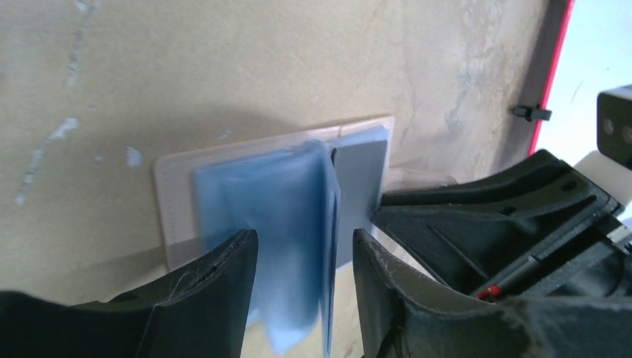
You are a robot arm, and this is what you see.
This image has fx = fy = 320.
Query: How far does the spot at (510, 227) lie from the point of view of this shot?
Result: ~190 millimeters.
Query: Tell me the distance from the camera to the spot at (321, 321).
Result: ~238 millimeters.
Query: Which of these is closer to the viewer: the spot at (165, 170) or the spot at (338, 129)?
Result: The spot at (165, 170).
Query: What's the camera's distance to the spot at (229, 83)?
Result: ~132 millimeters.
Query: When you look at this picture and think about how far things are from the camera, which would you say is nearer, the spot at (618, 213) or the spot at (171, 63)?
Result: The spot at (171, 63).
